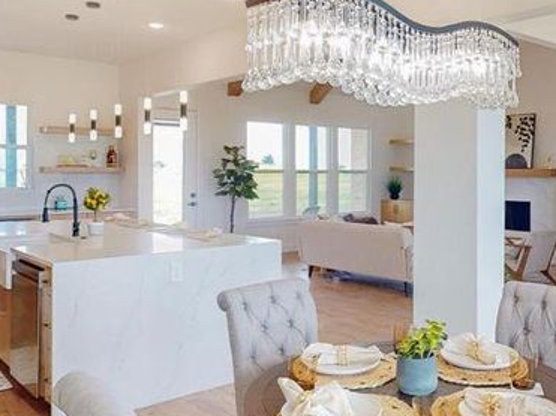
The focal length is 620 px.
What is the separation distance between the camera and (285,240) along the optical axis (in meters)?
9.92

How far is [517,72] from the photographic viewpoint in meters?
2.70

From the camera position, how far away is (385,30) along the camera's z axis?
7.62ft

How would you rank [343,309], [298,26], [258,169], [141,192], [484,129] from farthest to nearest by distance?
[258,169], [141,192], [343,309], [484,129], [298,26]

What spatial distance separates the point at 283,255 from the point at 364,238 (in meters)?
2.91

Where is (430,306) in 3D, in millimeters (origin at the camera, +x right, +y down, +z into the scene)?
(1044, 657, 4110)

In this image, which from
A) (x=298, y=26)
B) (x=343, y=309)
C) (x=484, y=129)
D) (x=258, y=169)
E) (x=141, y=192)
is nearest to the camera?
(x=298, y=26)

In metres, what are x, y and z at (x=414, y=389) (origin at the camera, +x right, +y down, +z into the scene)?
(0.43, 0.56, 1.91)

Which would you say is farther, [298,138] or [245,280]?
[298,138]

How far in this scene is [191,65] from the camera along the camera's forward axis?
685cm

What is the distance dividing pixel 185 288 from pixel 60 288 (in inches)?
28.9

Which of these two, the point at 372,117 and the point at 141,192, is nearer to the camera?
the point at 141,192

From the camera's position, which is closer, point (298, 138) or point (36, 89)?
point (36, 89)

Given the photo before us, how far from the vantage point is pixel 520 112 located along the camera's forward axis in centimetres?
929

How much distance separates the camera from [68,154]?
27.2ft

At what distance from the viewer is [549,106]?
8.89 metres

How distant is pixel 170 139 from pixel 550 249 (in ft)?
17.2

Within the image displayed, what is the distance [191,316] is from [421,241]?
5.12 ft

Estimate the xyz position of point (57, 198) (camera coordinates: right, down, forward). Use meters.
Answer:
(-2.59, -0.15, 8.27)

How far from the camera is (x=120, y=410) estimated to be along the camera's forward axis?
1.44 m

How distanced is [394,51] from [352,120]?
27.0 feet

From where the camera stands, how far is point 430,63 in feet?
8.24

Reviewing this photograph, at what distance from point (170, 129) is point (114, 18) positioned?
2.82 metres
